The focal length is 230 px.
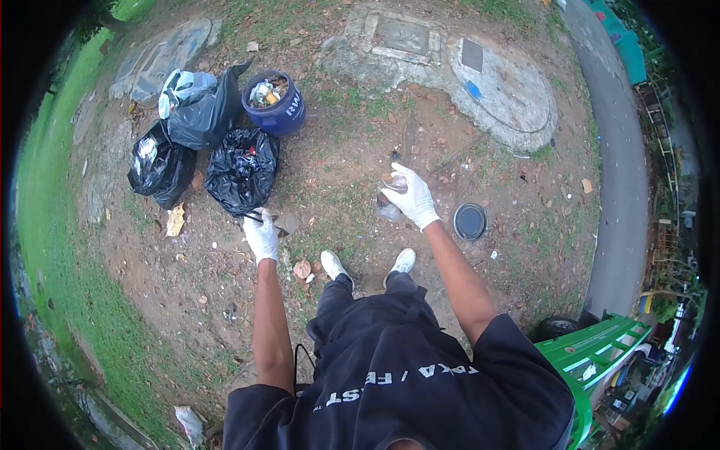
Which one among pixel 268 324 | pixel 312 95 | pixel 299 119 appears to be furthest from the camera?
pixel 312 95

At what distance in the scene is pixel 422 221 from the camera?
1.720 feet

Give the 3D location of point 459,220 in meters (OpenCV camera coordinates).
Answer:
(0.671, -0.075, 1.512)

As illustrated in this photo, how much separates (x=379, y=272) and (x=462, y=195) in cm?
81.4

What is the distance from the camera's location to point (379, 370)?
0.834 feet

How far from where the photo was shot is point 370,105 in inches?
56.41

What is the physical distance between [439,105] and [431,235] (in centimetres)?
143.2

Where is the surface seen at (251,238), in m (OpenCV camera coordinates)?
(-0.278, 0.019, 0.525)

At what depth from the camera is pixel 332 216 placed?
1.484m

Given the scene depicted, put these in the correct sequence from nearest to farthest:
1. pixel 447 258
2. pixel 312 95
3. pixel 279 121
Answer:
pixel 447 258, pixel 279 121, pixel 312 95

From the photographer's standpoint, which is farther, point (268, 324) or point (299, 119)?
point (299, 119)

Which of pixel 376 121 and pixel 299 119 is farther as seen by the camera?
pixel 376 121

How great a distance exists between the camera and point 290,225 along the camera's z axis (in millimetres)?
649

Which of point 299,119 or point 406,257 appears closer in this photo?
point 299,119

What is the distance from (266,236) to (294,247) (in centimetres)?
98.5

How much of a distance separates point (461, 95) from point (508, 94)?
1.793 ft

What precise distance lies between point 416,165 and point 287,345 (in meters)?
1.386

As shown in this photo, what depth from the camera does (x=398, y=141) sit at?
4.864 feet

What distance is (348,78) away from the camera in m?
1.369

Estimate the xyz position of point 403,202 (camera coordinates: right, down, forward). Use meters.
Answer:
(0.093, -0.067, 0.533)

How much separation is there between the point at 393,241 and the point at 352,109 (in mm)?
956

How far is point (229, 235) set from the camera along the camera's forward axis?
4.853 feet

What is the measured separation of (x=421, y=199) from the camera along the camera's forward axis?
517 millimetres
